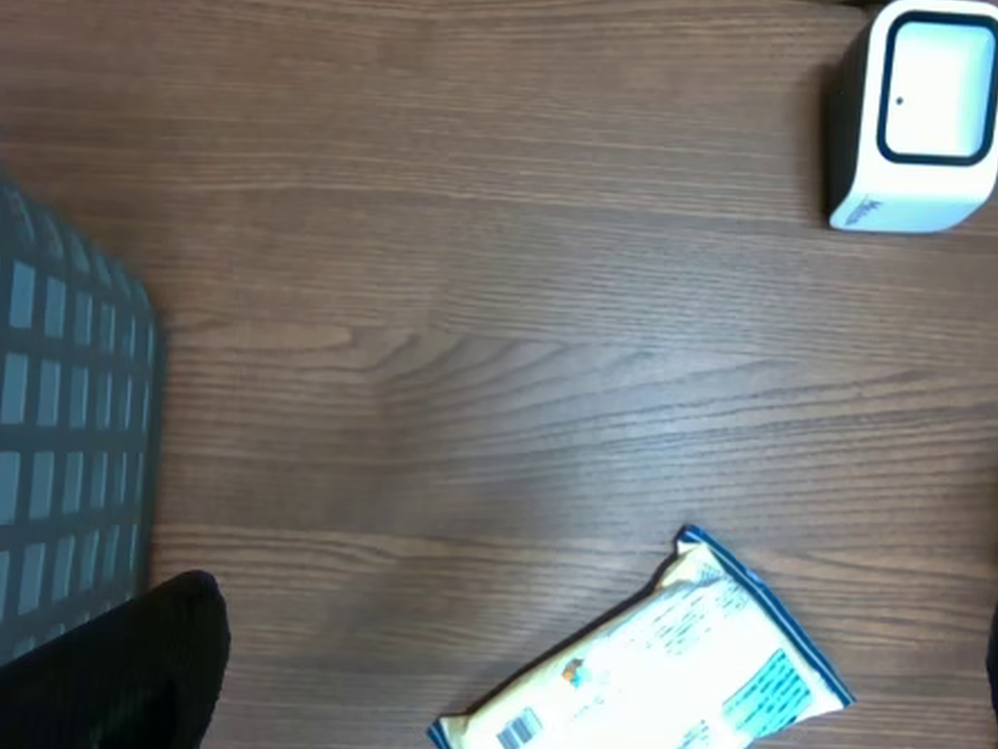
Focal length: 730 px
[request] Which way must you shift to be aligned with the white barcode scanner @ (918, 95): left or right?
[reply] right
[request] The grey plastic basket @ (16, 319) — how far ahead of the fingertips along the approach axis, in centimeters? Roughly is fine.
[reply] 18 cm
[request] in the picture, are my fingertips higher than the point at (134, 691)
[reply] yes
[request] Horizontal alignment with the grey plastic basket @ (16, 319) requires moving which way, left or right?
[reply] left
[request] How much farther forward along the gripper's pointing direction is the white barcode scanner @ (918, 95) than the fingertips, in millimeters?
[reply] 372 mm
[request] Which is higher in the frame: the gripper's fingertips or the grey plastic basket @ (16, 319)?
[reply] the grey plastic basket @ (16, 319)
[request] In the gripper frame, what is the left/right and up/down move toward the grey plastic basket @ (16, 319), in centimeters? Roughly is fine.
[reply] left 22 cm / down 3 cm
